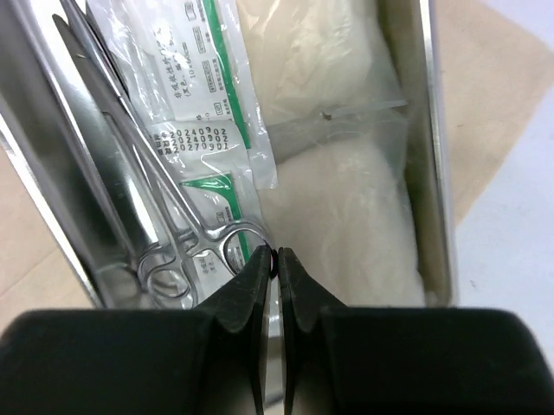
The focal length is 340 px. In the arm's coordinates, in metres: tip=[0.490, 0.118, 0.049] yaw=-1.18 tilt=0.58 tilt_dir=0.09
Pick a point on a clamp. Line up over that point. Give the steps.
Clamp: at (185, 216)
Spot straight below the gripper: (262, 234)
Error right in the image ≈ -0.036 m
Error up in the image ≈ 0.008 m
Image right, in the arm's axes = (cos(yaw), sin(yaw)) = (cos(-1.18), sin(-1.18)) = (0.381, -0.925)
Image up, in the arm's axes = (-sin(yaw), cos(yaw)) = (0.925, 0.381)
Move = error right × image right + error up × image up = -0.036 × (0.381, -0.925) + 0.008 × (0.925, 0.381) = (-0.006, 0.036) m
Goal = tip + move = (0.490, 0.118) + (-0.006, 0.036) = (0.484, 0.154) m
Length of the move = √((-0.006)² + 0.036²) = 0.036 m
Lined up before moving (within 0.02 m)? 0.036 ≥ 0.02, so no
